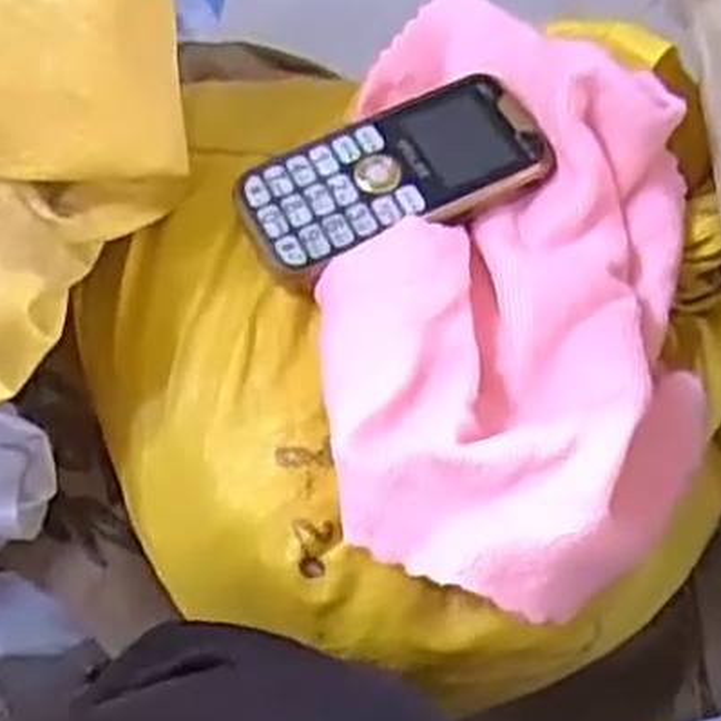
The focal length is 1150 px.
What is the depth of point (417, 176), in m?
0.470
